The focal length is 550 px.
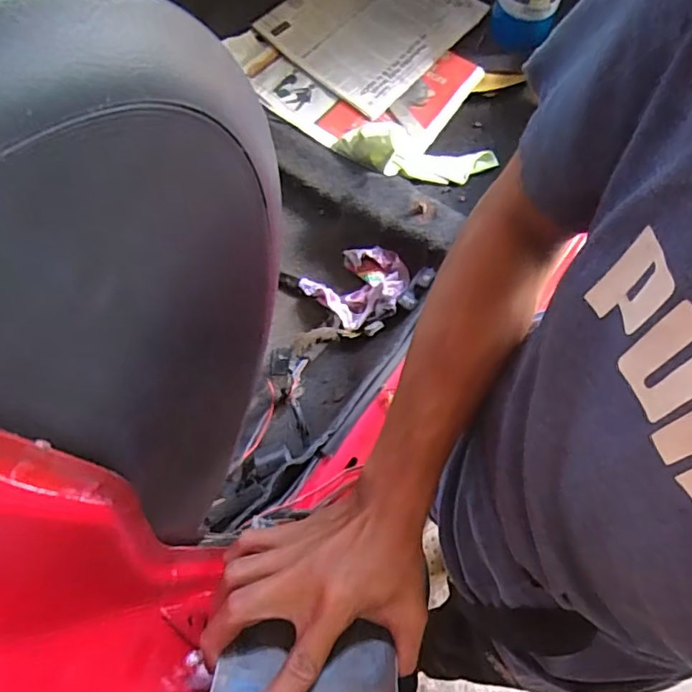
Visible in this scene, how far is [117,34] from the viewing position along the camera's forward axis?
17.4 centimetres

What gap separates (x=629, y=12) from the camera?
230 millimetres

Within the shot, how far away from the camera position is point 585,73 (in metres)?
0.264

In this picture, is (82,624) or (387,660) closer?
(82,624)

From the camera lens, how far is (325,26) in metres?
1.014

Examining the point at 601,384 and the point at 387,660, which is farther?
the point at 387,660

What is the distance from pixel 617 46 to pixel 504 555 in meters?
0.313

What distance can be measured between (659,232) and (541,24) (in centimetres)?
95.1

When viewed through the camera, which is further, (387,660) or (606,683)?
(606,683)

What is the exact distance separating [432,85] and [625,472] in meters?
0.877

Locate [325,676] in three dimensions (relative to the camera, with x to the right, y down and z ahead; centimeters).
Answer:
(-0.9, 18.2, 30.0)

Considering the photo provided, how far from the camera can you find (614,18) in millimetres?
244

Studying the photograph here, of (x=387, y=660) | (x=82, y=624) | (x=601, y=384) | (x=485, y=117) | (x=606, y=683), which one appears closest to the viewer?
(x=601, y=384)

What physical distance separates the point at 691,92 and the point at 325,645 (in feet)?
0.997

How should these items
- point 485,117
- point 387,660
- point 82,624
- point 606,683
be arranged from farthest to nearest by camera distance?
point 485,117 > point 606,683 > point 387,660 > point 82,624

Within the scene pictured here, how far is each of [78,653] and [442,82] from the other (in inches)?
37.82

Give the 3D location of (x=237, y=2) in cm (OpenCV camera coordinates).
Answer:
(-17.3, -57.8, 98.5)

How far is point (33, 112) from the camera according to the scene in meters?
0.154

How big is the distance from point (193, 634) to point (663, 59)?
0.407 m

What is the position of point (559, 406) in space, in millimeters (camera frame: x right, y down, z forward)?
(115, 33, 280)

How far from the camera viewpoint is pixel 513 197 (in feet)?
1.118

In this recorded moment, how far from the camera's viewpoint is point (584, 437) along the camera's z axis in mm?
266

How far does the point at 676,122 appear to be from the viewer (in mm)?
204
